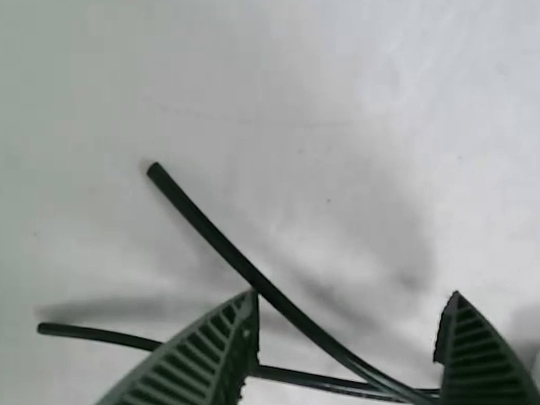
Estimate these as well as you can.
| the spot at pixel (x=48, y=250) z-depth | 13.1 cm |
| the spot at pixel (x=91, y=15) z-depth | 11.1 cm |
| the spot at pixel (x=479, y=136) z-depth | 11.3 cm |
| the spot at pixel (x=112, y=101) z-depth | 11.7 cm |
